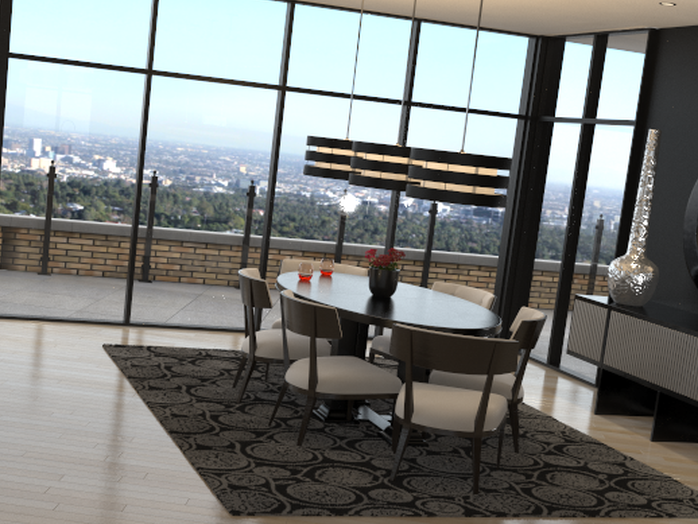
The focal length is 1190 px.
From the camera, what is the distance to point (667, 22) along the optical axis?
859 centimetres

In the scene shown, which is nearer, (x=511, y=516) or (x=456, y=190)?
(x=511, y=516)

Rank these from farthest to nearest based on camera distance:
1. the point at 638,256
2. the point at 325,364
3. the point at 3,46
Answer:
the point at 3,46 → the point at 638,256 → the point at 325,364

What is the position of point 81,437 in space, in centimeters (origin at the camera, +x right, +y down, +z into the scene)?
(-140, 91, 612)

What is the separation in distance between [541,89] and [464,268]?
1667 millimetres

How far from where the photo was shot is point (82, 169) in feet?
30.5

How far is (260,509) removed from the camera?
5241 mm

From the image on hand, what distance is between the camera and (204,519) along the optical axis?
5.07 metres

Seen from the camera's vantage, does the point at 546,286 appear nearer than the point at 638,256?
No

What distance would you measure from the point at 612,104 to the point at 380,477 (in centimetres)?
456

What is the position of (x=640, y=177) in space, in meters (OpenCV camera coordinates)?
(2.00, -0.58, 8.31)

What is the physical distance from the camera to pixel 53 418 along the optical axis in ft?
21.1

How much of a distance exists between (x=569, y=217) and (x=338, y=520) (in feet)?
16.8

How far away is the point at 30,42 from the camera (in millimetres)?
9061

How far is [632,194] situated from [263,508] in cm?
487

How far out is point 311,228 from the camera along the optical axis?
1000cm

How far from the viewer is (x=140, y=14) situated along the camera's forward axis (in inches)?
366

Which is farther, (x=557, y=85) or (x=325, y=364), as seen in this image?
(x=557, y=85)

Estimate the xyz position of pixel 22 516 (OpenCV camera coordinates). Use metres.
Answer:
(-1.35, 1.05, 4.81)

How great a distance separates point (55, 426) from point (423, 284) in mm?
4748

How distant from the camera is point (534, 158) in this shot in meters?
10.4

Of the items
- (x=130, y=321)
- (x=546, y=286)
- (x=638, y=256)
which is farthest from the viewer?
(x=546, y=286)

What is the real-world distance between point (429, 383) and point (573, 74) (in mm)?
4144
